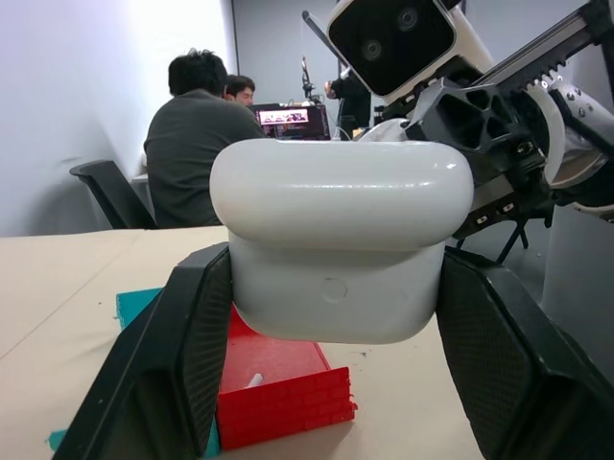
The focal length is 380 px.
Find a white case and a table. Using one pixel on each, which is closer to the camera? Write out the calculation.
White case: pixel (341, 249), depth ≈ 8.2 cm
Table: pixel (86, 297), depth ≈ 50.3 cm
Depths: 8.2 < 50.3
Answer: white case
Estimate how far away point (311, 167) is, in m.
0.079
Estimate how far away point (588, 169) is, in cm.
22.8
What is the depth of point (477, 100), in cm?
11.6
